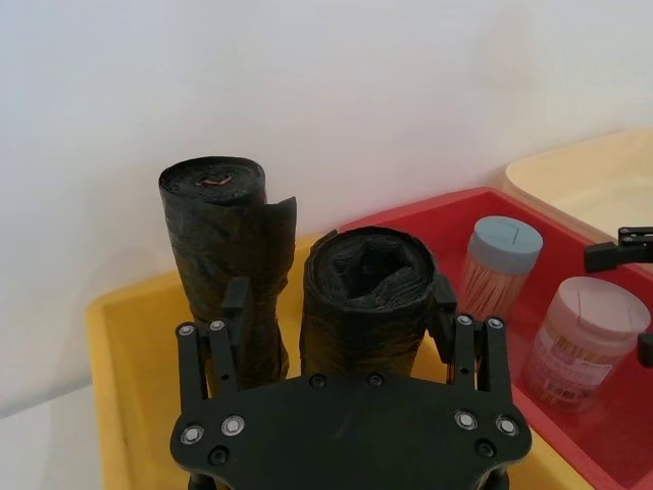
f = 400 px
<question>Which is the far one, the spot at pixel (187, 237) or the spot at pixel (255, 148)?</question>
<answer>The spot at pixel (255, 148)</answer>
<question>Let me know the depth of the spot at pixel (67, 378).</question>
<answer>27.4 cm</answer>
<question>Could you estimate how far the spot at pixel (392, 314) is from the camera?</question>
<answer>13.2 cm</answer>
